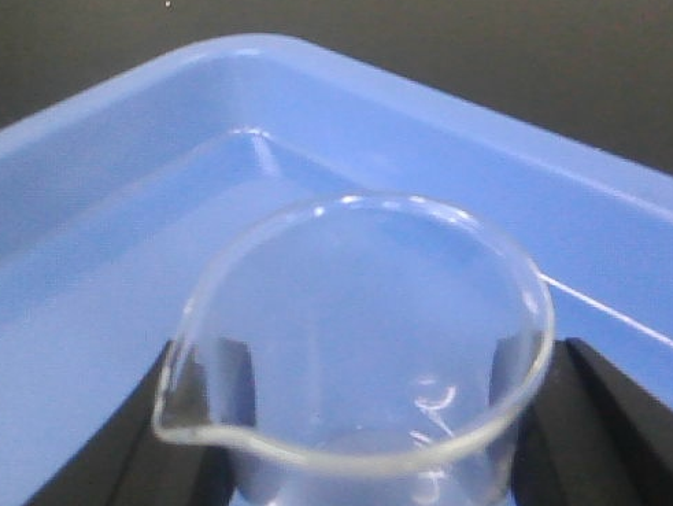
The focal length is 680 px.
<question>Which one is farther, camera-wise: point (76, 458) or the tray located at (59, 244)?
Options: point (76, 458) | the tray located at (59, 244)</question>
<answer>the tray located at (59, 244)</answer>
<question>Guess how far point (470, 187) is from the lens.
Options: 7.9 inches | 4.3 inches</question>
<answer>7.9 inches</answer>
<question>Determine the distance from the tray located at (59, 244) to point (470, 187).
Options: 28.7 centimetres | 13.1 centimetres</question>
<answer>13.1 centimetres</answer>
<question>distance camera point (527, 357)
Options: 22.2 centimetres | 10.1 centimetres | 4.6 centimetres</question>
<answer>10.1 centimetres</answer>
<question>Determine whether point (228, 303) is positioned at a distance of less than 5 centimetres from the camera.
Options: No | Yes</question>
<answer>No</answer>
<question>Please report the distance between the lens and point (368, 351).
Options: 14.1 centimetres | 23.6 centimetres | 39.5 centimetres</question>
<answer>14.1 centimetres</answer>
